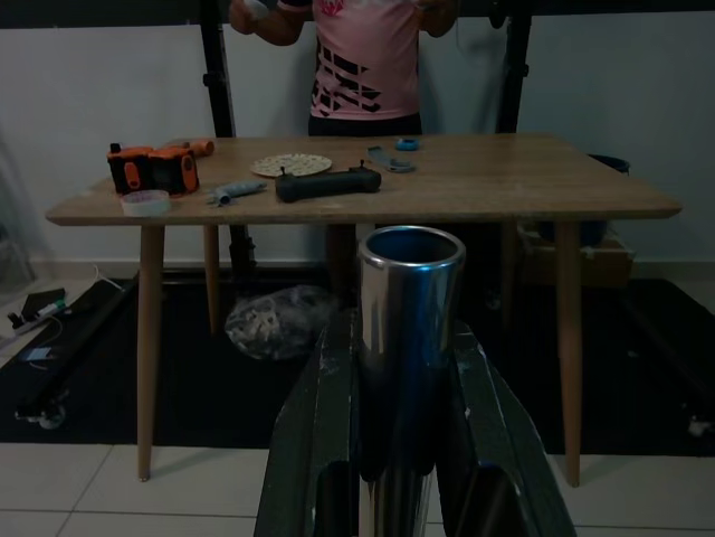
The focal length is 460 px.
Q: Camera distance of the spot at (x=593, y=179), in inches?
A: About 34.9 in.
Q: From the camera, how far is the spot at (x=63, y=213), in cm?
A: The depth is 78.8 cm.
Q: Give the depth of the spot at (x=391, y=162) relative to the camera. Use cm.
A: The depth is 97.5 cm.
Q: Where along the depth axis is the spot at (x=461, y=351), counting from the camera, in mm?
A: Roughly 83 mm.
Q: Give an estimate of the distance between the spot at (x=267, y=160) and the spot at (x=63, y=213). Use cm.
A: It's about 42.2 cm.
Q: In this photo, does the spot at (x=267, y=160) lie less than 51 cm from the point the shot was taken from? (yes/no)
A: no
